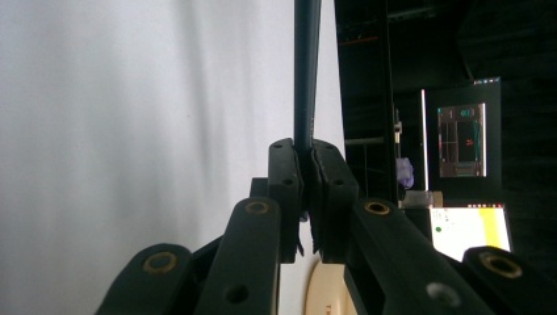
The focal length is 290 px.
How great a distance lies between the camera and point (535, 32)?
161.3cm

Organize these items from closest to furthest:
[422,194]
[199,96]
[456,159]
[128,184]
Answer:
[128,184] < [199,96] < [422,194] < [456,159]

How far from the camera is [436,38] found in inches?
67.91

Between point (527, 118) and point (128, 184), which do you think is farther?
point (527, 118)

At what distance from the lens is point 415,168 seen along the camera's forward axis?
1.57m

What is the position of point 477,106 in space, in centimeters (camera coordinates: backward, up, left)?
(-143.0, 25.4, -100.7)

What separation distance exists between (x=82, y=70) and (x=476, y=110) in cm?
173.2

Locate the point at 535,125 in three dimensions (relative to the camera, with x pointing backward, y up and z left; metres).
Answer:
(-1.678, 0.189, -1.524)

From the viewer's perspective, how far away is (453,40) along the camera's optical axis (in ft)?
5.57

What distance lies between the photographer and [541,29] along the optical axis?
5.256 ft

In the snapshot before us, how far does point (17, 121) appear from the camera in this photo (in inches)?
2.56

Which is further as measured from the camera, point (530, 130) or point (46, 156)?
point (530, 130)

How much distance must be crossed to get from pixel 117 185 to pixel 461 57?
6.450ft

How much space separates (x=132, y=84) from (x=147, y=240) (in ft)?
0.17

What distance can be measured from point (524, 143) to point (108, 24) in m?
2.24

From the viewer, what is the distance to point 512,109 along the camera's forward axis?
1.70 metres

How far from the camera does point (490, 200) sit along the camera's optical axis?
1.46 m

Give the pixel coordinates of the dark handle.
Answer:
[305, 72]
